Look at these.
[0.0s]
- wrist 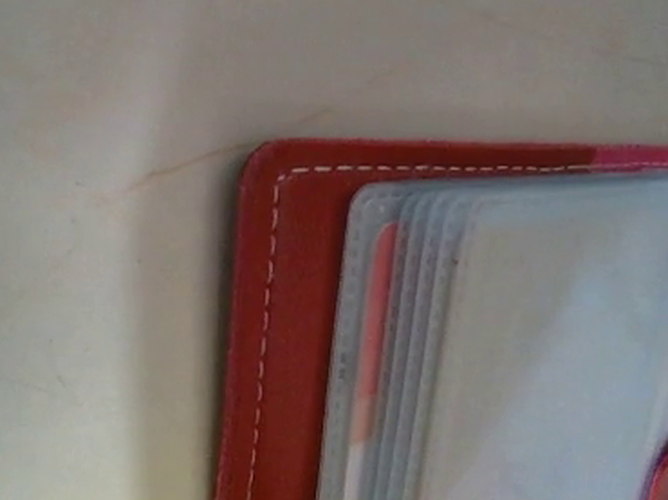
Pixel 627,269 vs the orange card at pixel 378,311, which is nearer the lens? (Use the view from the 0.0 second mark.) orange card at pixel 378,311
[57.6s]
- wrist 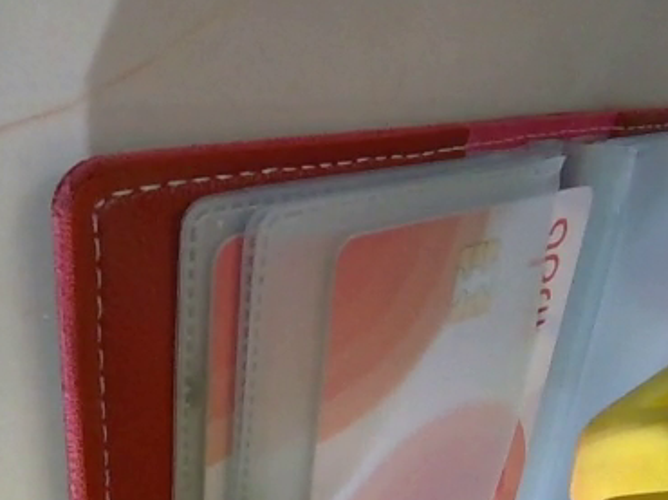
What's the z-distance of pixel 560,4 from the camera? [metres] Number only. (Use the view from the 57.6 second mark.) 0.113
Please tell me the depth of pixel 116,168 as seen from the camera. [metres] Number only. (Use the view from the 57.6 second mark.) 0.067
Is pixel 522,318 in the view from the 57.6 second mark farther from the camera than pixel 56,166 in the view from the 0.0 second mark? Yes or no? yes
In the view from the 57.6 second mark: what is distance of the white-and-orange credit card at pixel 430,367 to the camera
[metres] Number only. 0.105
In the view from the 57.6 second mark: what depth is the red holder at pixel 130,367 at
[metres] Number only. 0.071
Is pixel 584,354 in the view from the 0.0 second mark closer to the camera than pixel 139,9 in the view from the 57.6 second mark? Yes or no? no
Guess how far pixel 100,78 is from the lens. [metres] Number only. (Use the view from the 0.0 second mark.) 0.066
